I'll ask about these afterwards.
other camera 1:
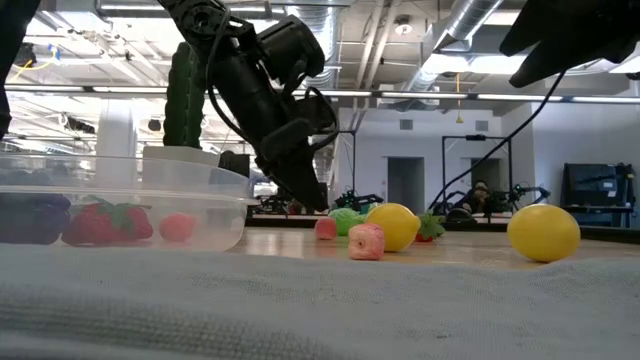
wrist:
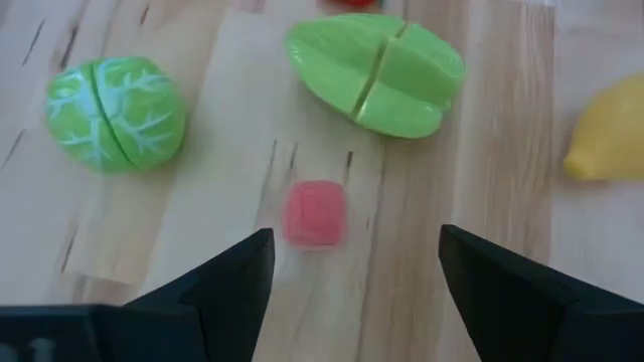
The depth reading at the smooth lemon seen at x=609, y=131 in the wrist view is 122 mm.
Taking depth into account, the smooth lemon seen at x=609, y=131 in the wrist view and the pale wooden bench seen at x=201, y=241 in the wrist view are 172 mm apart.
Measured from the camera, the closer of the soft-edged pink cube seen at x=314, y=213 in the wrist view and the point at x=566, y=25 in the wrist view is the soft-edged pink cube seen at x=314, y=213 in the wrist view.
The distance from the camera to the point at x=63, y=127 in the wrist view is 122 mm.
